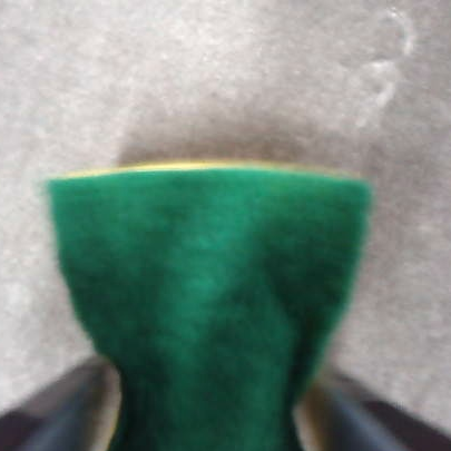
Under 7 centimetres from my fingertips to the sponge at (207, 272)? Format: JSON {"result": true}
